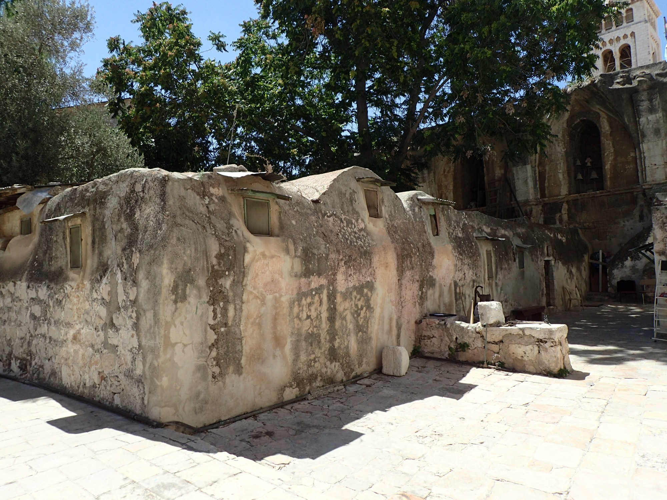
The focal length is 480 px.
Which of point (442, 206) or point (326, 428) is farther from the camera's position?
point (442, 206)

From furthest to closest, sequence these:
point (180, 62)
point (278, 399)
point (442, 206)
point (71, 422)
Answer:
point (180, 62), point (442, 206), point (278, 399), point (71, 422)

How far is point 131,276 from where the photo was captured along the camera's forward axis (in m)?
5.17

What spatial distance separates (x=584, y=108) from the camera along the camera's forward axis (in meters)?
19.9

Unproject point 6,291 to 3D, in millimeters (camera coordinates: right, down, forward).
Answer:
(-5047, 647, 7340)

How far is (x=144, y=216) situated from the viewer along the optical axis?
527 centimetres

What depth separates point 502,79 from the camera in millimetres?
12203

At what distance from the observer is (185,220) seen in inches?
209

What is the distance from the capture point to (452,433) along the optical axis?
5.25 meters

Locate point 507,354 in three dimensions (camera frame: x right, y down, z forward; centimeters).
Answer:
(295, 178, 806)

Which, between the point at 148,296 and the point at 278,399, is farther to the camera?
the point at 278,399

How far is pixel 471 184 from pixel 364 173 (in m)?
16.4

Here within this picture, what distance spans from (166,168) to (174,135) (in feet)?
5.07

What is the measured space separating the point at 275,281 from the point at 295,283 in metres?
0.38

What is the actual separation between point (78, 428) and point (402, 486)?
10.7 ft

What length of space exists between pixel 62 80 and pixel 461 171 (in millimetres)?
17147

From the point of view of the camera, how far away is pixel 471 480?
4074mm

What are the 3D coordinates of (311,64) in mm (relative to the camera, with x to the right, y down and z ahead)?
(-696, -5904, 15141)

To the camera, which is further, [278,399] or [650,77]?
[650,77]

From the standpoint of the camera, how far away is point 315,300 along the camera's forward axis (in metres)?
6.82

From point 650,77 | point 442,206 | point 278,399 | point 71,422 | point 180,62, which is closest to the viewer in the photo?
point 71,422

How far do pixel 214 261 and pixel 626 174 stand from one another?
1906cm

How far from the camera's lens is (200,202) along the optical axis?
5.60 m
